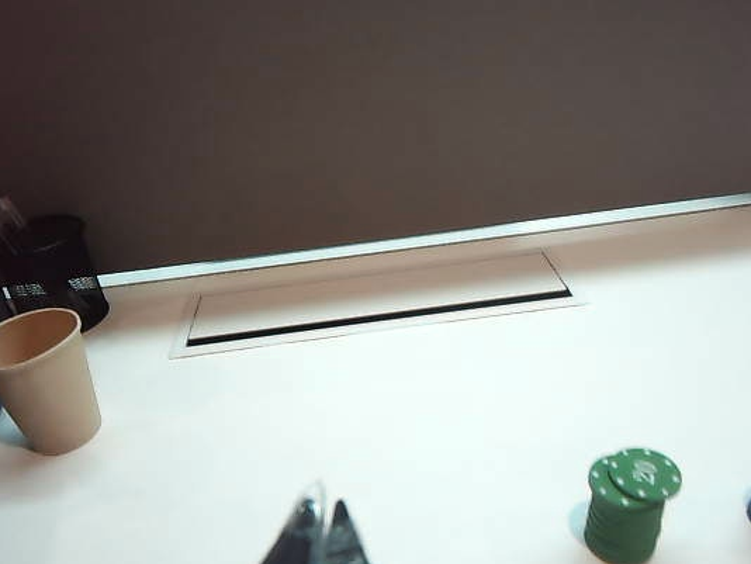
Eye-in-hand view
what length is the paper cup at x=38, y=379

11.1 centimetres.

